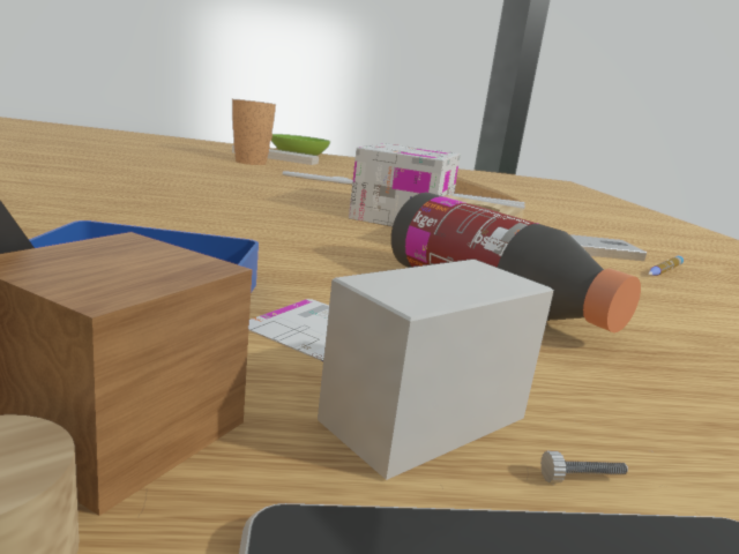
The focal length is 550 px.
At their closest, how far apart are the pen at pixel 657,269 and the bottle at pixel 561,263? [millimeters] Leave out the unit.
151

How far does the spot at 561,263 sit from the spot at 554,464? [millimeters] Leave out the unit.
137

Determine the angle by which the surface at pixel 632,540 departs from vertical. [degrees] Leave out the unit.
90

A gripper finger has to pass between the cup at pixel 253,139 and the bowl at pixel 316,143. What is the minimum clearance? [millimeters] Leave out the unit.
119

